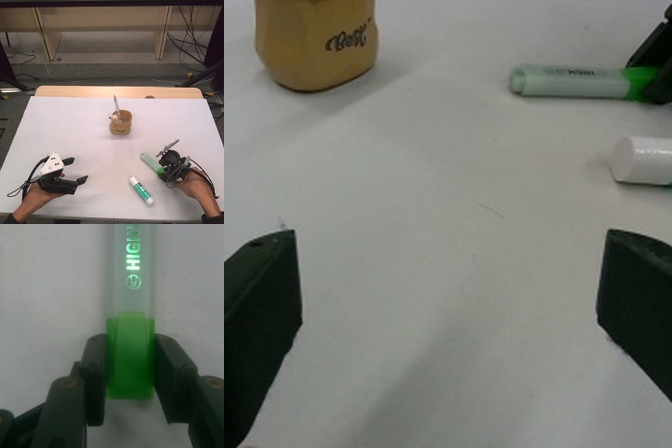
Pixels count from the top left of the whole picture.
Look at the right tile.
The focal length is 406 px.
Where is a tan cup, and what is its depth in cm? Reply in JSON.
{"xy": [316, 43], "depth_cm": 24.9}
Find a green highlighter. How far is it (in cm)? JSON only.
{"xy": [572, 81], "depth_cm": 28.4}
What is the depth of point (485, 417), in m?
0.140
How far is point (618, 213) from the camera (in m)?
0.212
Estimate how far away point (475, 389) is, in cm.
14.6
